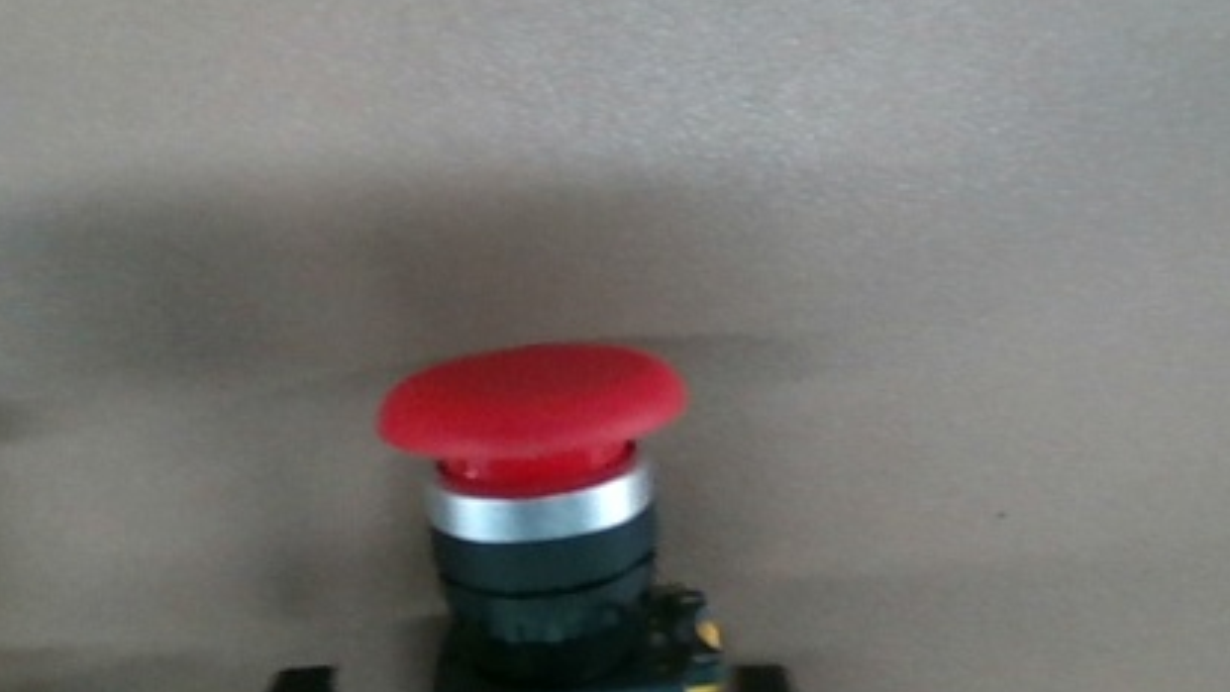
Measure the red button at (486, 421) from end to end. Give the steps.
Real size: about 3.6 cm
Edge pixels: (378, 421), (666, 421)
Apparent size = 666 - 378 = 288 px
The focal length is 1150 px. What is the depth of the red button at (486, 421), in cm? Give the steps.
Depth = focal length * real size / apparent size = 1150 * 3.6 / 288 = 14.4 cm
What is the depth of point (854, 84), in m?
0.163
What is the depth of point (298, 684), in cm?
15.1
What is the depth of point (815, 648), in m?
0.172
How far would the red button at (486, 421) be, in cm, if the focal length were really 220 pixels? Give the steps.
Depth = focal length * real size / apparent size = 220 * 3.6 / 288 = 2.8 cm
